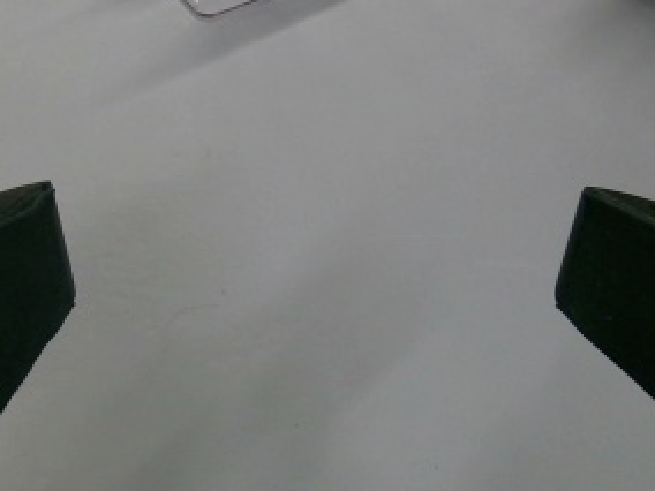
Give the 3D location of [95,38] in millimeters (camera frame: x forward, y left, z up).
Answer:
(239, 115, 103)

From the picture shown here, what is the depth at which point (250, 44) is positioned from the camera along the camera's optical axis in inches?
9.99

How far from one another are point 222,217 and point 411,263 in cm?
7.7

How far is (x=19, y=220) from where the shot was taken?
7.2 cm

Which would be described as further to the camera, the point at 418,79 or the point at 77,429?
the point at 418,79

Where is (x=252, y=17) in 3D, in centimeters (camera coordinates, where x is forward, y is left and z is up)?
(26.6, 4.1, 12.2)

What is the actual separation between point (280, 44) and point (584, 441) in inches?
8.62

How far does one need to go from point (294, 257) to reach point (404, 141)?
8.3 centimetres

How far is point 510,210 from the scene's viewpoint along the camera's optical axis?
8.82 inches

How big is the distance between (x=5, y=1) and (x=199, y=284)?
0.193 metres

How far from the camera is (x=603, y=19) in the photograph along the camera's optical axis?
315 mm

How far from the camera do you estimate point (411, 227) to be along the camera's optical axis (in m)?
0.210

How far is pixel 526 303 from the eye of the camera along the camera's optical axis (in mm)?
200

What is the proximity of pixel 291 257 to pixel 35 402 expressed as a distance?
0.100 meters

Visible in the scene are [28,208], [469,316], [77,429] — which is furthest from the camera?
[469,316]

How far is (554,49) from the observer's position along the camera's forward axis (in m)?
0.291

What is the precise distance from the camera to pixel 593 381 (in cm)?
18.8

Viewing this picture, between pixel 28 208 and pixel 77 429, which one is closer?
pixel 28 208

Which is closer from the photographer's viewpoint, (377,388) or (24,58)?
(377,388)

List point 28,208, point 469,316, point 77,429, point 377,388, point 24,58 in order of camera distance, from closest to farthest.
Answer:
point 28,208
point 77,429
point 377,388
point 469,316
point 24,58

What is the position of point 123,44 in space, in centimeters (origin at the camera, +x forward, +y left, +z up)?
(24.0, 10.1, 9.9)

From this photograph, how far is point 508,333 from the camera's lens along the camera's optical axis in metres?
0.192

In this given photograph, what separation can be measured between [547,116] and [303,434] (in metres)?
0.199
